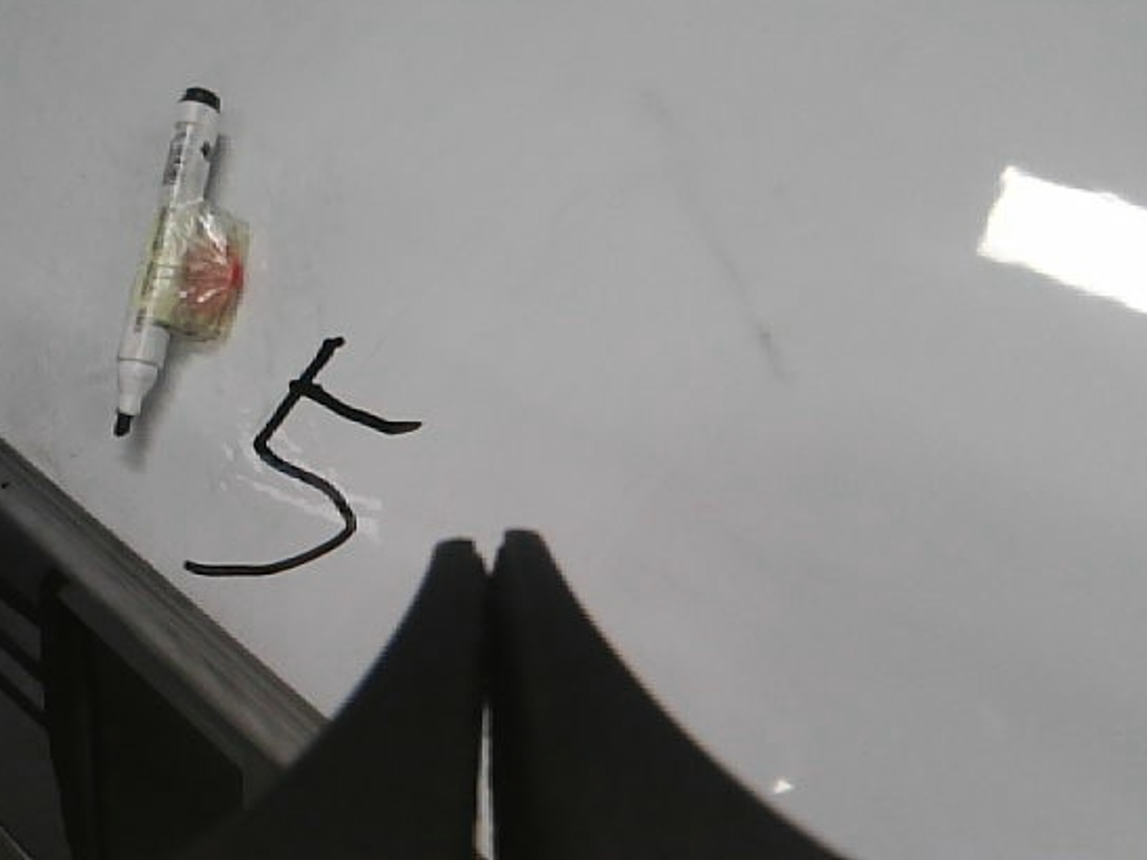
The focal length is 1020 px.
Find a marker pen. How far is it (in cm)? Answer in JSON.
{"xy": [185, 170], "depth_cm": 36.6}
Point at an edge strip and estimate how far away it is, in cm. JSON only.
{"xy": [51, 556], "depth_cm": 35.8}
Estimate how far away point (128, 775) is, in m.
0.561
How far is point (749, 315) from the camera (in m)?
0.295
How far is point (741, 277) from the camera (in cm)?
30.0
